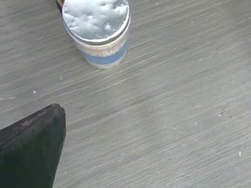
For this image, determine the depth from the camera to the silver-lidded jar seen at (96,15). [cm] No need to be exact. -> 27 cm
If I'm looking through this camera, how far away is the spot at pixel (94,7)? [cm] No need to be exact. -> 27 cm
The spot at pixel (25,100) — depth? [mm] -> 414 mm
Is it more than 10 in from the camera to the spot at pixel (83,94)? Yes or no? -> yes
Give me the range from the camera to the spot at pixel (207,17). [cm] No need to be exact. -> 42 cm
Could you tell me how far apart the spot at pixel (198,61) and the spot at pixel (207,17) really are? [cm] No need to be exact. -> 6 cm
